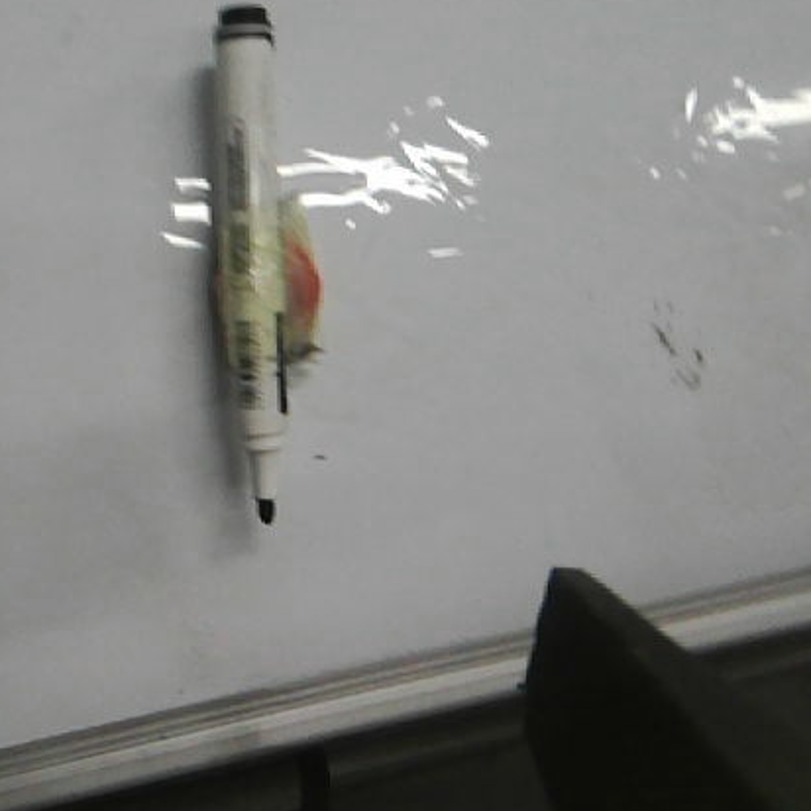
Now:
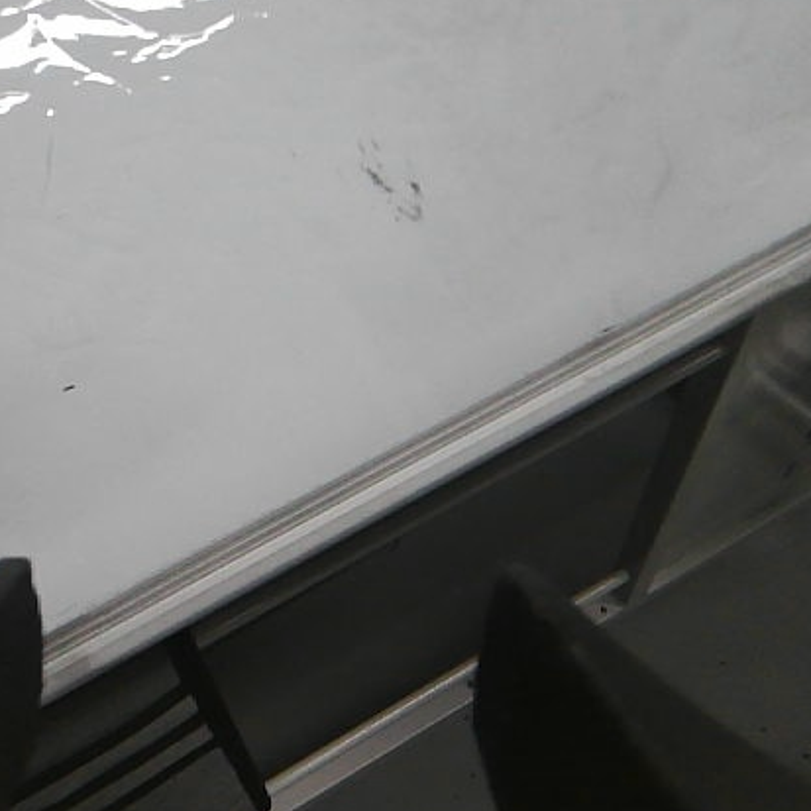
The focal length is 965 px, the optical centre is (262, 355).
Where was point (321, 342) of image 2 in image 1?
[567, 484]
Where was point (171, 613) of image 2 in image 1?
[353, 713]
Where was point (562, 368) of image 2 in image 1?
[804, 581]
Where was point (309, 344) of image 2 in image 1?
[555, 483]
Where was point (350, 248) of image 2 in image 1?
[619, 400]
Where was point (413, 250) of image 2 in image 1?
[680, 419]
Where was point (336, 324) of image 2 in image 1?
[586, 471]
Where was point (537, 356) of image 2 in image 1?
[780, 562]
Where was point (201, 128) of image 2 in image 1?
[510, 252]
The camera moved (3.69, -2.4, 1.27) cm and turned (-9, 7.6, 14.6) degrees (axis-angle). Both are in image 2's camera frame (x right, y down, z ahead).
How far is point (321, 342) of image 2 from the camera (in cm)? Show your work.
In image 1: (567, 484)
Lens distortion: small
Without the rotation = (567, 484) rotated by (9, -7.6, -14.6) degrees = (434, 269)
Disparity in x = 434 - 321 = 113 px
Pixels from centre = 434 - 262 = 172 px
Depth = (focal length · move right - pixels from centre · move ahead) / disparity = (965 · 3.69 - 172 · 1.27) / 113 = (3560.85 - 218.44) / 113 = 3342.41 / 113 = 29.6 cm
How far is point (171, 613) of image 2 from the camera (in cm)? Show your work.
In image 1: (353, 713)
Lens distortion: small
Without the rotation = (353, 713) rotated by (9, -7.6, -14.6) degrees = (289, 531)
Disparity in x = 289 - 171 = 118 px
Pixels from centre = 289 - 262 = 27 px
Depth = (focal length · move right - pixels from centre · move ahead) / disparity = (965 · 3.69 - 27 · 1.27) / 118 = (3560.85 - 34.29) / 118 = 3526.56 / 118 = 29.9 cm
